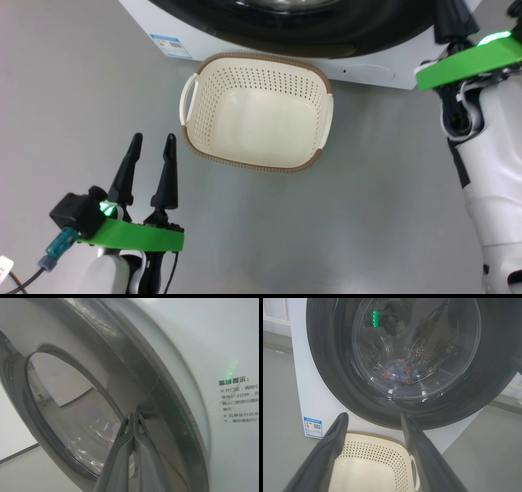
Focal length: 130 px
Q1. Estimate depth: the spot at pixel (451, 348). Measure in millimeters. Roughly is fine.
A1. The distance between the lens and the spot at pixel (451, 348) is 338 millimetres.

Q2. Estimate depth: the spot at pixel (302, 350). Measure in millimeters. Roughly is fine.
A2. The distance between the lens and the spot at pixel (302, 350) is 267 millimetres.

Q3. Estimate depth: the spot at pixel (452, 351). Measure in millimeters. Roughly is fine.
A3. The distance between the lens and the spot at pixel (452, 351) is 340 millimetres.

